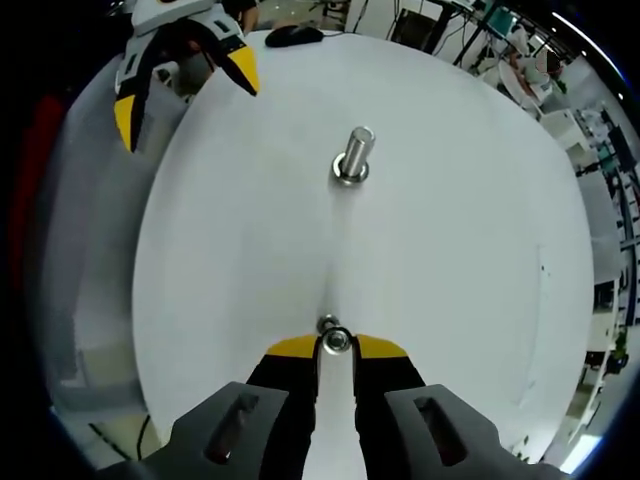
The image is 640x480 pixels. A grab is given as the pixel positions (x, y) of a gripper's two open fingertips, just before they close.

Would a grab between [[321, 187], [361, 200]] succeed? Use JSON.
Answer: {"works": false, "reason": "misses"}

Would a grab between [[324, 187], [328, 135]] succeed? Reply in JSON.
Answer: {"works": false, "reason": "slips"}

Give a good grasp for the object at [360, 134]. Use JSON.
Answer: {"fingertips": [[332, 149], [377, 166]]}

